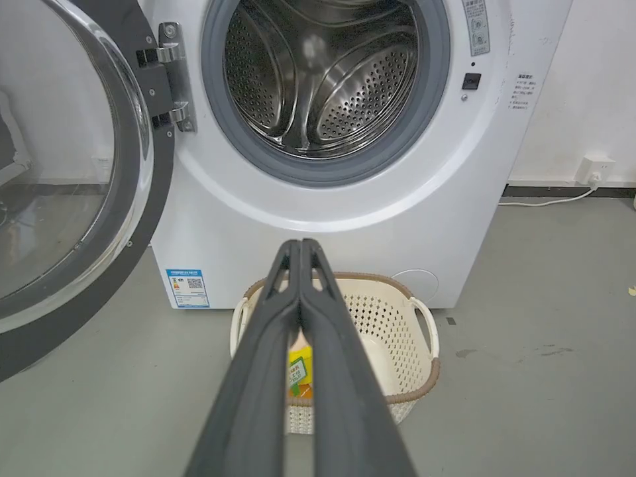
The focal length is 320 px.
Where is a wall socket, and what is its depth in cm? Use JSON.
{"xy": [598, 163], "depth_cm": 105.0}
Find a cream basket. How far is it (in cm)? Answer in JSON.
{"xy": [380, 300], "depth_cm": 61.4}
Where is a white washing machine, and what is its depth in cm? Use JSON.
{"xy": [303, 68], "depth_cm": 77.0}
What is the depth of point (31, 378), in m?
0.57
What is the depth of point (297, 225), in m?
0.56
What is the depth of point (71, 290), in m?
0.30
